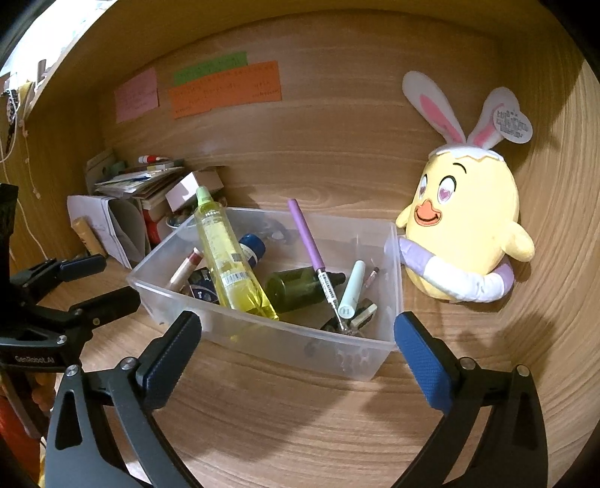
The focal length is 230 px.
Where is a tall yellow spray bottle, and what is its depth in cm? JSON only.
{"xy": [228, 263], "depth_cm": 22.9}
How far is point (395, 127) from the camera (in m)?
0.262
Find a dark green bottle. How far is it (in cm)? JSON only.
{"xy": [300, 287], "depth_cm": 22.2}
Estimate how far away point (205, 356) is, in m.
0.207
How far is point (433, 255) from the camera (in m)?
0.186
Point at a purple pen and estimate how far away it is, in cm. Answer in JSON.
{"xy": [306, 234], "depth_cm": 24.7}
